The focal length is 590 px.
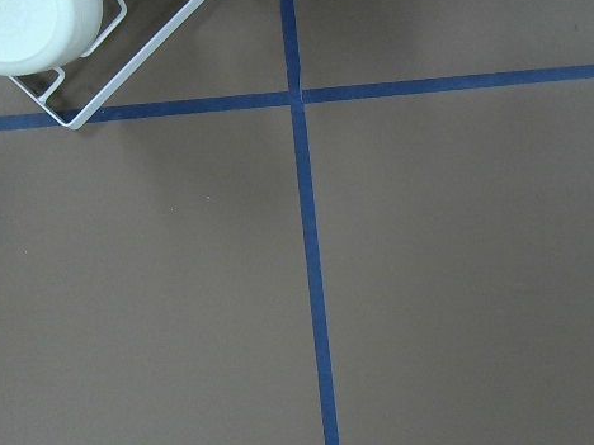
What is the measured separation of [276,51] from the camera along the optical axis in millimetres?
406

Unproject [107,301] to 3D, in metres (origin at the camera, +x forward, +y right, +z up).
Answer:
(0.404, -0.127, -0.053)

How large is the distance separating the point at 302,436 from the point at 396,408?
0.07 m

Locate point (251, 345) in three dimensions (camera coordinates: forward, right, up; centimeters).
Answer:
(40.5, -3.1, -8.4)

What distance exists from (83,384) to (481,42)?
36.0 centimetres

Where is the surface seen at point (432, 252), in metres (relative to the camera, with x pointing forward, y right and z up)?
(0.406, 0.094, -0.021)

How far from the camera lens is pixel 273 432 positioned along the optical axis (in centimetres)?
40.5

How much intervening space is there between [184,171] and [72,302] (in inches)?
4.52

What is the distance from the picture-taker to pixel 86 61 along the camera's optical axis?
404 millimetres

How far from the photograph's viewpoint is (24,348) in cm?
40.4

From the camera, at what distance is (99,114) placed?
0.41m

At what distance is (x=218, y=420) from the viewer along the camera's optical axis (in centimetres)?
40.5

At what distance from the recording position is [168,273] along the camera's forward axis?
405mm

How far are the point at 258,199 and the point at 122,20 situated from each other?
15.0 centimetres

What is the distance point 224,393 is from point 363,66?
9.61 inches

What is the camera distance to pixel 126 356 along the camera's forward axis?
404 mm

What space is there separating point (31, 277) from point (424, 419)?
28.4cm

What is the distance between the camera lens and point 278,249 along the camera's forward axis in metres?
0.41
